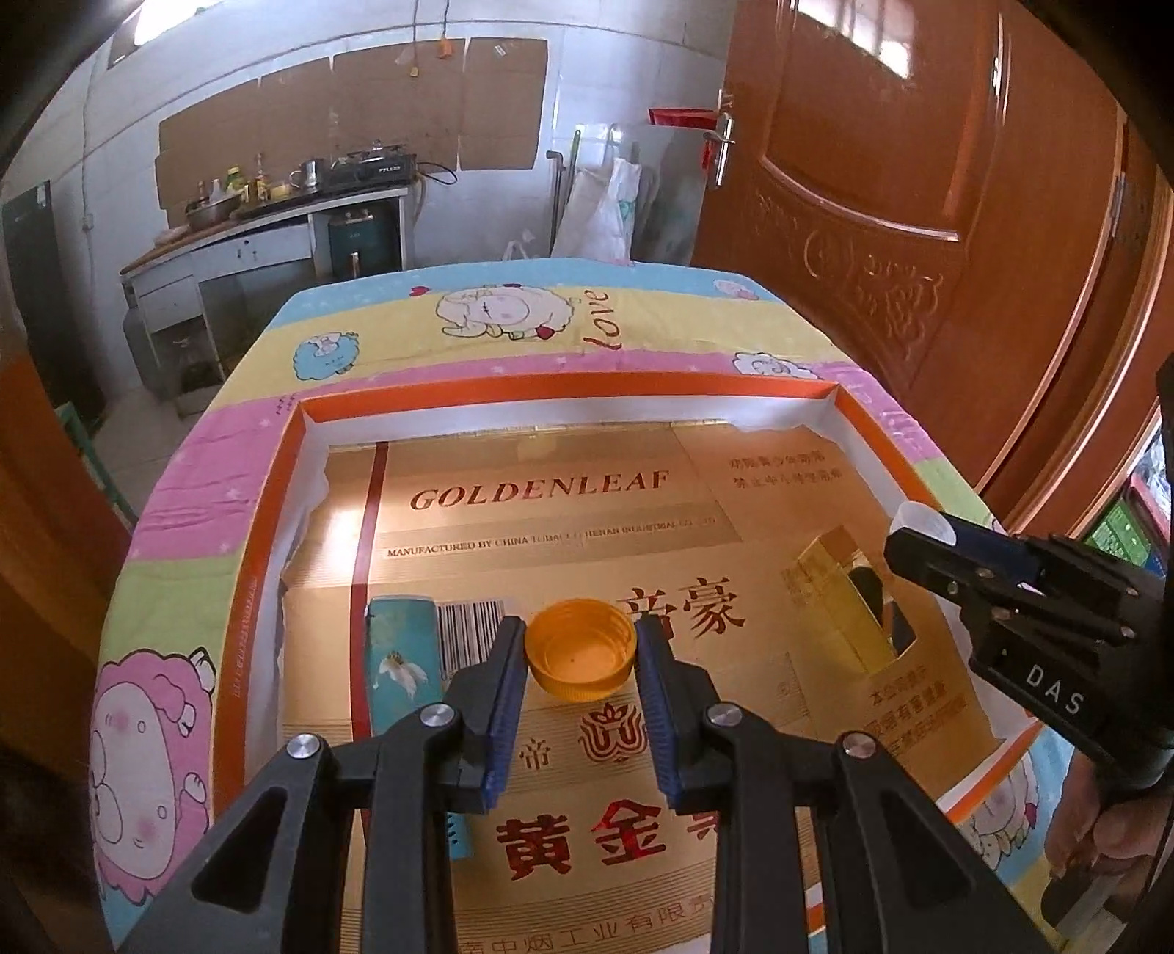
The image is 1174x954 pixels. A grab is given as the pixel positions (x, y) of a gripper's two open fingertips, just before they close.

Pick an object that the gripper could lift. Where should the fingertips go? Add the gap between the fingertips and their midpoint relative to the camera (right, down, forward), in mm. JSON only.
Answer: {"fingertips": [[795, 528], [911, 687]], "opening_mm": 88, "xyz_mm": [112, 38, 159]}

